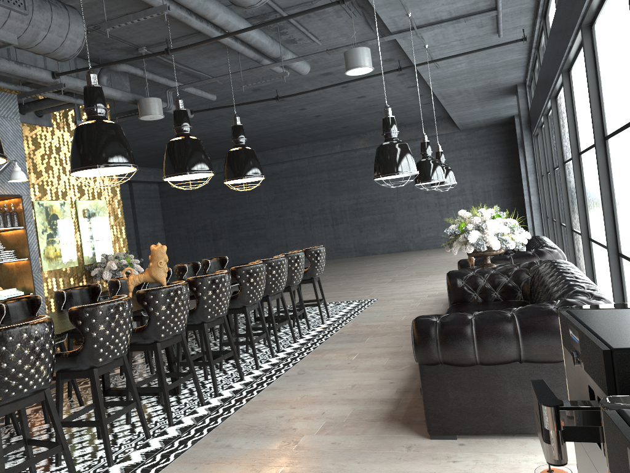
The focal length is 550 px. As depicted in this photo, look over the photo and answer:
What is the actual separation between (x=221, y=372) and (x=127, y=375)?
1805 millimetres

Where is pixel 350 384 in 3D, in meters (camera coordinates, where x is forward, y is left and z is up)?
(4.77, -0.31, -1.34)

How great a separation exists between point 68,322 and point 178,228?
60.0ft

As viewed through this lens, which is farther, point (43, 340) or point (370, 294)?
point (370, 294)

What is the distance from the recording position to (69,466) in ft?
10.9

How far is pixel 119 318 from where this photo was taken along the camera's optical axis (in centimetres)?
376

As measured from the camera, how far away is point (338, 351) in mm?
6022

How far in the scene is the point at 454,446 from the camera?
3296 millimetres

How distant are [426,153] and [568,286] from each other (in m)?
3.38

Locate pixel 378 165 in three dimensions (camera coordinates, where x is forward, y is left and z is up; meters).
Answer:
(4.56, -0.53, 0.54)

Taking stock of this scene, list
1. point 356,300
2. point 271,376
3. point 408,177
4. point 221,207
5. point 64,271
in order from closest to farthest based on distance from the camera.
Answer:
point 271,376 < point 64,271 < point 356,300 < point 408,177 < point 221,207

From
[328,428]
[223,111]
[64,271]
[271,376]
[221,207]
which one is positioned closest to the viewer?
[328,428]

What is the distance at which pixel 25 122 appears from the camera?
27.0 feet

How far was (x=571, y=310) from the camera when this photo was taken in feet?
3.45

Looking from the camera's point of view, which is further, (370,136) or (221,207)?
(221,207)

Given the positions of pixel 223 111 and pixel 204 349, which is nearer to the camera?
pixel 204 349

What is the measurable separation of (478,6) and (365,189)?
12.8 meters

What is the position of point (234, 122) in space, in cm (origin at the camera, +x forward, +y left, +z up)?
(787, 117, 156)

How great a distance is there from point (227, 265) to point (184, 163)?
610 inches

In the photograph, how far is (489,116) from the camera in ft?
51.4

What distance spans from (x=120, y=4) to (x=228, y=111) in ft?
21.3

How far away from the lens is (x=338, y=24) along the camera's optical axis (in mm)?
8170

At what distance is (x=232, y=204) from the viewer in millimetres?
21252
